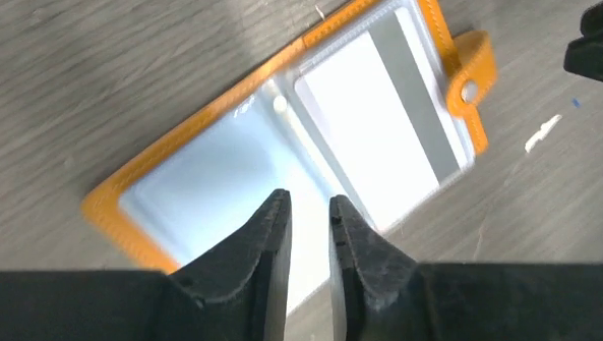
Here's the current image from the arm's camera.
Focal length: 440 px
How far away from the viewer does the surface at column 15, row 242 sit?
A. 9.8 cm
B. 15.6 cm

B

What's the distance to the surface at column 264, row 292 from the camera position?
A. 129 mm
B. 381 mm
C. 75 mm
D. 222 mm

C

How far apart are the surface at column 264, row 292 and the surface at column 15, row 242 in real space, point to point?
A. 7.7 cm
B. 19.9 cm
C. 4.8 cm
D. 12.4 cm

D

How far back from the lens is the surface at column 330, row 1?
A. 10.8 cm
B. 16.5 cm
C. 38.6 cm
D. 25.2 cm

B

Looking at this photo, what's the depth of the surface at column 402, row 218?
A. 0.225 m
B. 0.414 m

A

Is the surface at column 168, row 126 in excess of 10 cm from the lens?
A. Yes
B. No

A

